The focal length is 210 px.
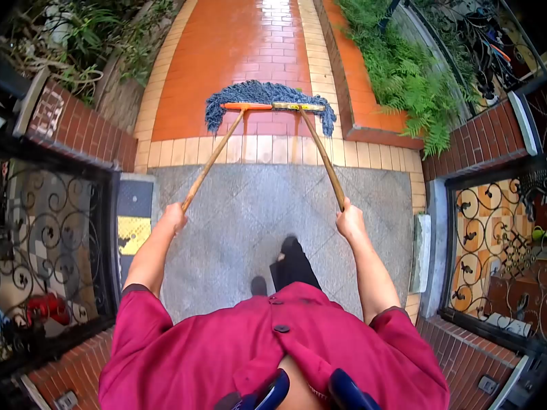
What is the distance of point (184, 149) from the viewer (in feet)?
4.390

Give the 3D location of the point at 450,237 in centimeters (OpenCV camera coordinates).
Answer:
(135.8, 23.5, 117.4)

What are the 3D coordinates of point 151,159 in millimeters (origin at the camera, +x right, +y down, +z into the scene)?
(-876, -332, 1319)

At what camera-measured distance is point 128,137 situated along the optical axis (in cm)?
122.8

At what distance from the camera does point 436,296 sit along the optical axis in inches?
45.80

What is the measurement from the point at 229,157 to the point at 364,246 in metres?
1.116

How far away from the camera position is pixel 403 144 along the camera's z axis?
1.350m

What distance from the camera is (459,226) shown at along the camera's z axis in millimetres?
1243

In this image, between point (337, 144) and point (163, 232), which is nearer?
point (163, 232)

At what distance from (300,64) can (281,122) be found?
0.619 m

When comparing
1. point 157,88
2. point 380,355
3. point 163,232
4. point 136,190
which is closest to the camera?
point 380,355

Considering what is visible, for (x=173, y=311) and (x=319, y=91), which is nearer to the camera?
(x=173, y=311)

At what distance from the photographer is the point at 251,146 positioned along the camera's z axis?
4.513 feet

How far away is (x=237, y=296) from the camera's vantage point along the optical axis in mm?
1273

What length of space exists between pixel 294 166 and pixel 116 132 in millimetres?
1239

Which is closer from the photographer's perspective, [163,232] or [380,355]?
[380,355]

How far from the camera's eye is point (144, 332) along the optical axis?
0.644 feet

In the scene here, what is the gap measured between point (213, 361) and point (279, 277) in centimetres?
69.5

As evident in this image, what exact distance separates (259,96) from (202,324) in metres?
1.462

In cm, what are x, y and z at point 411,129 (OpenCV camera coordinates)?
(89.7, -48.7, 108.1)

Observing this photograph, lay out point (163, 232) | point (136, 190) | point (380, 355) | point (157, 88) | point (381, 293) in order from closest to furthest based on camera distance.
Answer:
point (380, 355) < point (381, 293) < point (163, 232) < point (136, 190) < point (157, 88)

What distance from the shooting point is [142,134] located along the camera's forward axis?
1334 mm

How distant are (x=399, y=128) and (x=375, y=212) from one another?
625 millimetres
